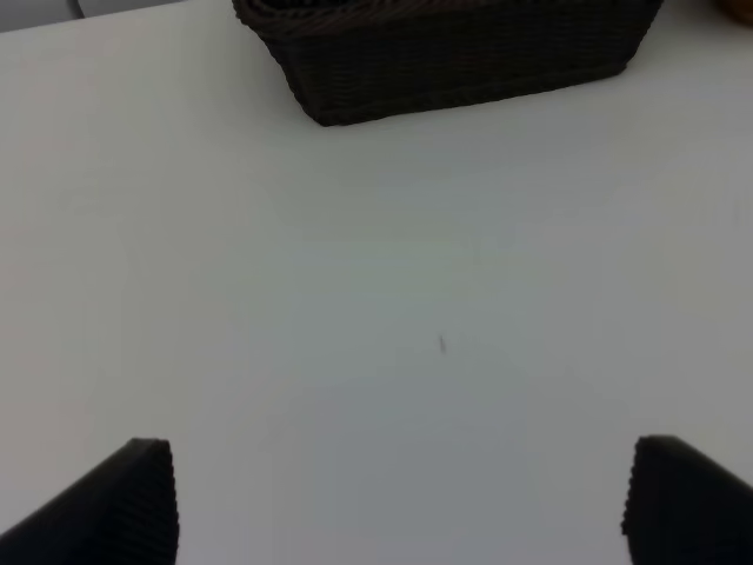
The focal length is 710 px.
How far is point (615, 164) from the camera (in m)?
0.478
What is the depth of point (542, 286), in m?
0.423
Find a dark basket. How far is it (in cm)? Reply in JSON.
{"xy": [459, 60], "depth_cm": 47.2}
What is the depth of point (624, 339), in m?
0.400
